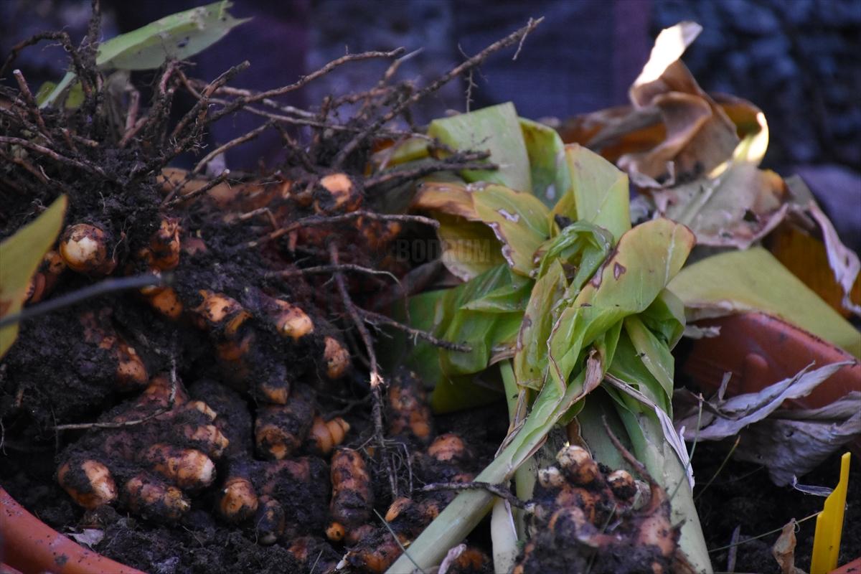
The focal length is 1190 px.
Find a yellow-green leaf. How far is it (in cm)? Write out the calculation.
Position in the image: (486, 225)
Endpoints: (413, 206), (542, 241)
Size in pixels = sqrt((542 - 413)^2 + (241 - 206)^2) = 134 px
True size: about 8.2 cm
Depth = focal length * true size / size in pixels = 1190 * 8.2 / 134 = 72.8 cm
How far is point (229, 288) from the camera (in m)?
0.658
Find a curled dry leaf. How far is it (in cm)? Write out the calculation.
Position in the image: (750, 405)
Endpoints: (685, 432), (852, 363)
Size in pixels = sqrt((852 - 685)^2 + (432 - 363)^2) = 181 px
True size: about 10.0 cm
Depth = focal length * true size / size in pixels = 1190 * 10.0 / 181 = 65.7 cm
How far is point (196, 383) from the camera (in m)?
0.661
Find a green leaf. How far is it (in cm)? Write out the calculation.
Position in the image: (619, 290)
Endpoints: (548, 372), (679, 227)
Size in pixels = sqrt((679 - 548)^2 + (372 - 227)^2) = 195 px
True size: about 10.4 cm
Depth = focal length * true size / size in pixels = 1190 * 10.4 / 195 = 63.5 cm
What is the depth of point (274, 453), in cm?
64.6
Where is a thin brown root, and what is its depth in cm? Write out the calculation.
Position in the image: (372, 368)
Endpoints: (336, 245), (396, 497)
Size in pixels = sqrt((396 - 336)^2 + (497 - 245)^2) = 259 px
True size: about 14.5 cm
Depth = focal length * true size / size in pixels = 1190 * 14.5 / 259 = 66.6 cm
